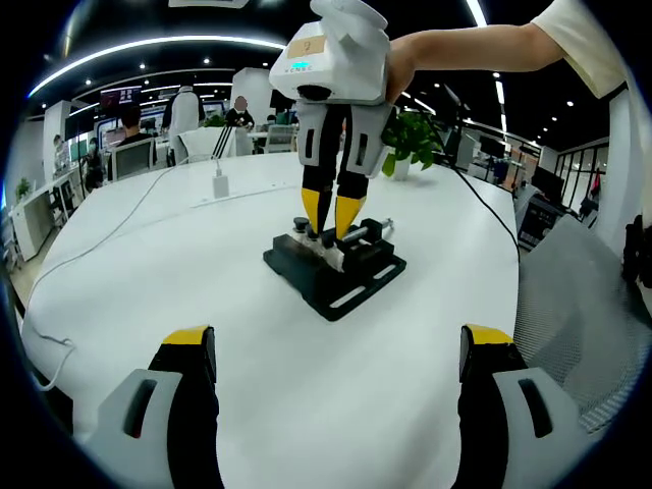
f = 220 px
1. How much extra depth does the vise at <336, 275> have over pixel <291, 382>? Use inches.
3.3
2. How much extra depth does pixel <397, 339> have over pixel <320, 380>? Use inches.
1.6
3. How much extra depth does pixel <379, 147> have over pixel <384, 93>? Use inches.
1.0
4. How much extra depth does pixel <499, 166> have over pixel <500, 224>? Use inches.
118.6
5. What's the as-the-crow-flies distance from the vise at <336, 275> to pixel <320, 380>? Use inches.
4.3
